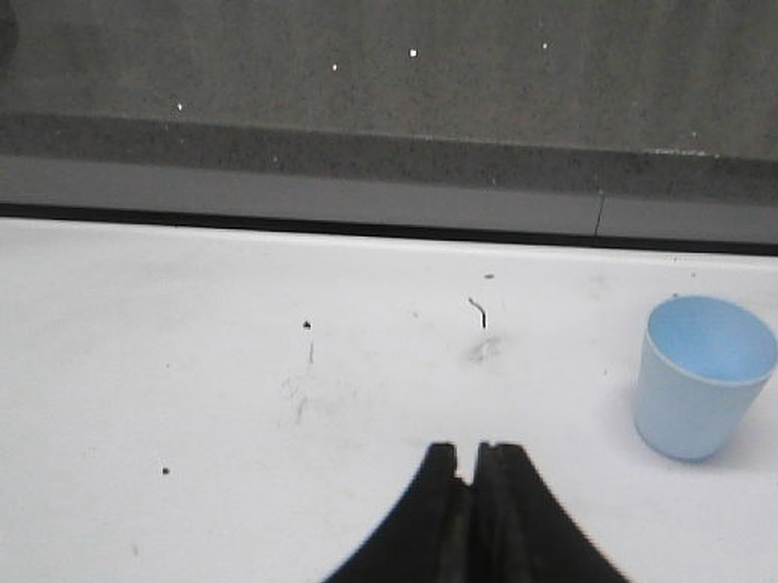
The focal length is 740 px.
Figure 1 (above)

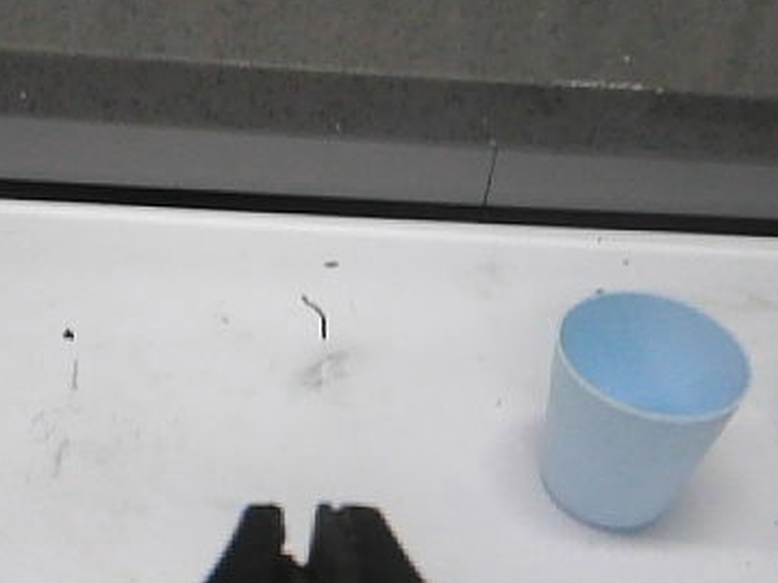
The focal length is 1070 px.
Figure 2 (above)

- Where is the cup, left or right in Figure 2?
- Right
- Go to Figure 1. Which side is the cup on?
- Right
